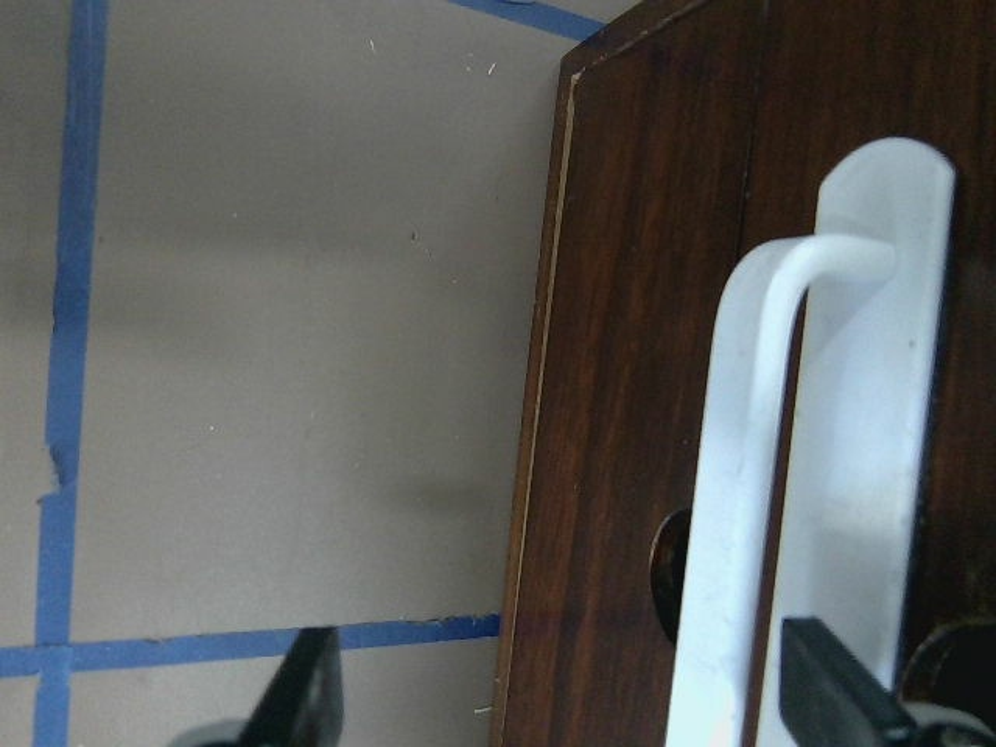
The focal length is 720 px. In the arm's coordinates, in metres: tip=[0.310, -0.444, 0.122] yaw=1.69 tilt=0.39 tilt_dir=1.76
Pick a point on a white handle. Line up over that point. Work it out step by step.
White handle: at (869, 271)
Going straight down, the gripper lands at: (408, 507)
Error right in the image: about 0.047 m
Error up in the image: about 0.079 m
Image right, in the arm's axes = (cos(yaw), sin(yaw)) = (cos(1.69), sin(1.69)) = (-0.119, 0.993)
Image up, in the arm's axes = (-sin(yaw), cos(yaw)) = (-0.993, -0.119)
Move = error right * image right + error up * image up = 0.047 * (-0.119, 0.993) + 0.079 * (-0.993, -0.119) = (-0.084, 0.037) m
Goal = tip + move = (0.310, -0.444) + (-0.084, 0.037) = (0.226, -0.407) m
Length of the move = sqrt((-0.084)^2 + 0.037^2) = 0.092 m
Lined up before the move (within 0.02 m)? 0.092 >= 0.02, so no
